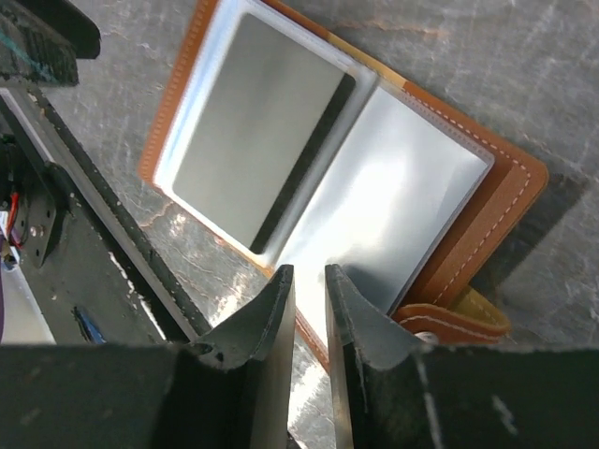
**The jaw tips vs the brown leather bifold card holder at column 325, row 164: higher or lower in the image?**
lower

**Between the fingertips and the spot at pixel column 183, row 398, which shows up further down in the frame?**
the spot at pixel column 183, row 398

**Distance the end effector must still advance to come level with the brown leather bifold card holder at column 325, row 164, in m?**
0.035

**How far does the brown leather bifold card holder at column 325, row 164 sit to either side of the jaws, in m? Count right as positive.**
+0.006

